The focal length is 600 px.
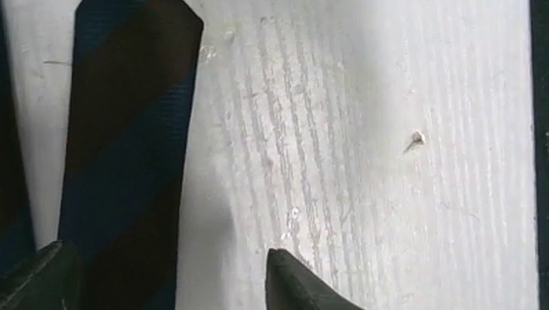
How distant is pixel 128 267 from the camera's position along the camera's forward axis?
0.165m

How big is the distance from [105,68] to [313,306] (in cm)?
9.0

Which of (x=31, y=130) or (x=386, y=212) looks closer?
(x=31, y=130)

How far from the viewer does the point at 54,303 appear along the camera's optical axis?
0.115m

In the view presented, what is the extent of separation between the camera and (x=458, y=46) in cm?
18.2

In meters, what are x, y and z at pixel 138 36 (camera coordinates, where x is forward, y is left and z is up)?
(0.156, 0.036, 0.031)

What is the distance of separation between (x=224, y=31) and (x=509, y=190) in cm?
10.0

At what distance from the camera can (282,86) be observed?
0.171m

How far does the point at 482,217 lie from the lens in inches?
7.53

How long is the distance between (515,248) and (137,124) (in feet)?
0.403

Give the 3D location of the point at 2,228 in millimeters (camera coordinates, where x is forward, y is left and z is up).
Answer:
(153, 74, -20)

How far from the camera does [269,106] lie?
0.560ft

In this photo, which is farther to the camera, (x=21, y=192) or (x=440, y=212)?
(x=440, y=212)

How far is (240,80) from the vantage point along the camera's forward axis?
0.168 metres

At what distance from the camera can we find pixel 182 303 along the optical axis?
0.564 ft

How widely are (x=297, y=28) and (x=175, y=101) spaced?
39 millimetres

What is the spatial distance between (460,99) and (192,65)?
0.261 ft

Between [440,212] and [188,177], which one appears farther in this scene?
[440,212]

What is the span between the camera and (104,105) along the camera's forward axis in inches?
6.19

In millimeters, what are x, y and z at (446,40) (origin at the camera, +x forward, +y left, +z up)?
(181, -48, 32)

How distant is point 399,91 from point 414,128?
12 millimetres
